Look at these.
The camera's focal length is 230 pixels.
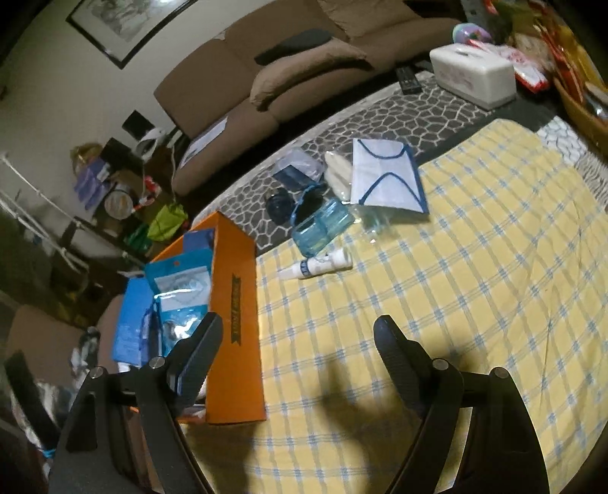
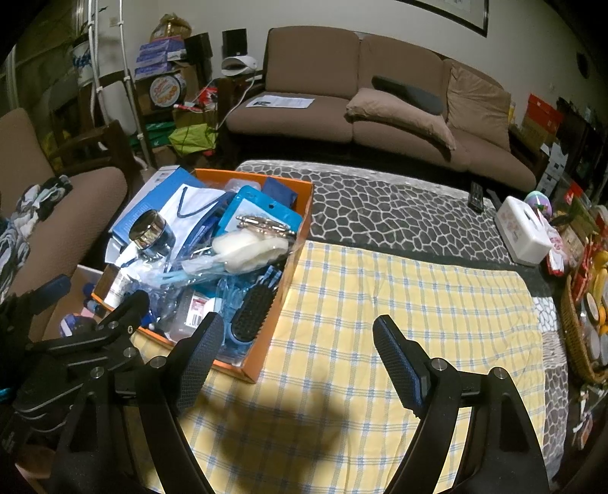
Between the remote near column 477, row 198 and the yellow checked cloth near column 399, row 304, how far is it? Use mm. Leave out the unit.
479
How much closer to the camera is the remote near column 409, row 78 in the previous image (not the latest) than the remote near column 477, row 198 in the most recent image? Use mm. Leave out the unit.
119
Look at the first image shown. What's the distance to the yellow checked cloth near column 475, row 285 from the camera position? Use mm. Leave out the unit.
191
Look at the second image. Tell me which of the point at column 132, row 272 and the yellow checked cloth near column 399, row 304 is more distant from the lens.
yellow checked cloth near column 399, row 304
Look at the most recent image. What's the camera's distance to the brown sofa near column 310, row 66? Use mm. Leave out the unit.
1139
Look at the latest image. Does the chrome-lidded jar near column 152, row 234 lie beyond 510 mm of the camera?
No.
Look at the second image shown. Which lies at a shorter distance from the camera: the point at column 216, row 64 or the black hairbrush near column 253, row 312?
black hairbrush near column 253, row 312
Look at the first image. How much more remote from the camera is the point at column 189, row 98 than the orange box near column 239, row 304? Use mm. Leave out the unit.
853
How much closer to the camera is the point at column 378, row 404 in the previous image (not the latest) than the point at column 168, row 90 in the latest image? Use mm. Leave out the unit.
877
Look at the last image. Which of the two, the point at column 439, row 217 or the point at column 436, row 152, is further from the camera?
point at column 436, row 152
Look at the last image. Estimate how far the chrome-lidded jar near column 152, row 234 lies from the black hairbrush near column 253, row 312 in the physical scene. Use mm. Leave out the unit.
140
